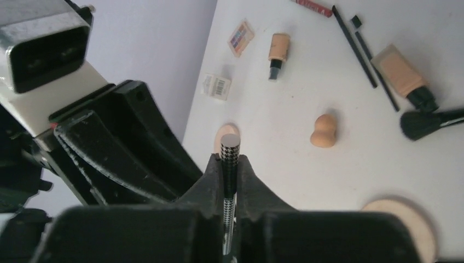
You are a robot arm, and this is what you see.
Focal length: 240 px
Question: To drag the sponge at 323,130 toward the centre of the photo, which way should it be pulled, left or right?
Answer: left

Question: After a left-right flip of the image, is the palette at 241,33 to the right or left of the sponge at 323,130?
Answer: right

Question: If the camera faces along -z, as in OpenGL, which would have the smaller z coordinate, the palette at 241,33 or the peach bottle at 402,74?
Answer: the palette

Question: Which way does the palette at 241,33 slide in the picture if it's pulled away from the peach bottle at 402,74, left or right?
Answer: left

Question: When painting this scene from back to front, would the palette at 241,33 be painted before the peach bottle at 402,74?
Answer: yes

